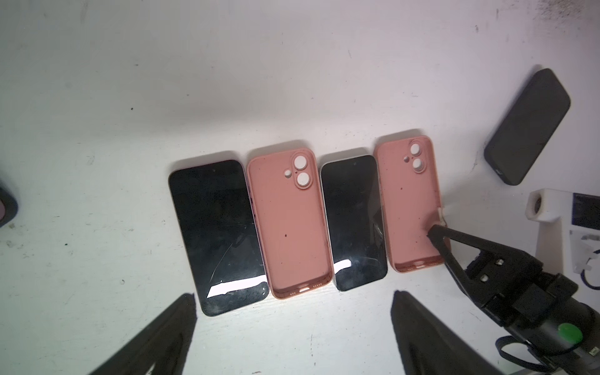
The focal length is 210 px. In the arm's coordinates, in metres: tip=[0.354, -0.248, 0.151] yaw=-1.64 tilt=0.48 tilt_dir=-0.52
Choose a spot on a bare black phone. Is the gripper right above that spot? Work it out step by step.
Bare black phone: pixel (217, 234)
Going straight down, the gripper lands at: (268, 228)
Error right in the image ≈ -0.052 m
Error up in the image ≈ -0.002 m
Image right, in the arm's axes = (cos(yaw), sin(yaw)) = (cos(-1.64), sin(-1.64)) = (-0.069, -0.998)
Image up, in the arm's axes = (-sin(yaw), cos(yaw)) = (0.998, -0.069)
Move = error right × image right + error up × image up = -0.052 × (-0.069, -0.998) + (-0.002) × (0.998, -0.069) = (0.002, 0.052) m
Goal = tip + move = (0.354, -0.248) + (0.002, 0.052) = (0.356, -0.196) m
Distance to move = √(0.002² + 0.052²) = 0.052 m
Lined up (within 0.02 m)? 0.052 ≥ 0.02, so no
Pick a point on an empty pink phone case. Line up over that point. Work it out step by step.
Empty pink phone case: pixel (287, 227)
Going straight down, the gripper lands at: (268, 228)
Error right in the image ≈ 0.021 m
Error up in the image ≈ -0.001 m
Image right, in the arm's axes = (cos(yaw), sin(yaw)) = (cos(-1.64), sin(-1.64)) = (-0.069, -0.998)
Image up, in the arm's axes = (-sin(yaw), cos(yaw)) = (0.998, -0.069)
Move = error right × image right + error up × image up = 0.021 × (-0.069, -0.998) + (-0.001) × (0.998, -0.069) = (-0.002, -0.021) m
Goal = tip + move = (0.354, -0.248) + (-0.002, -0.021) = (0.352, -0.269) m
Distance to move = √((-0.002)² + (-0.021)²) = 0.021 m
Lined up before moving (within 0.02 m)? 0.021 ≥ 0.02, so no
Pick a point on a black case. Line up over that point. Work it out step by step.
Black case: pixel (526, 127)
Going straight down, the gripper lands at: (268, 228)
Error right in the image ≈ 0.365 m
Error up in the image ≈ 0.116 m
Image right, in the arm's axes = (cos(yaw), sin(yaw)) = (cos(-1.64), sin(-1.64)) = (-0.069, -0.998)
Image up, in the arm's axes = (-sin(yaw), cos(yaw)) = (0.998, -0.069)
Move = error right × image right + error up × image up = 0.365 × (-0.069, -0.998) + 0.116 × (0.998, -0.069) = (0.091, -0.372) m
Goal = tip + move = (0.354, -0.248) + (0.091, -0.372) = (0.445, -0.620) m
Distance to move = √(0.091² + (-0.372)²) = 0.383 m
Lined up before moving (within 0.02 m)? 0.383 ≥ 0.02, so no
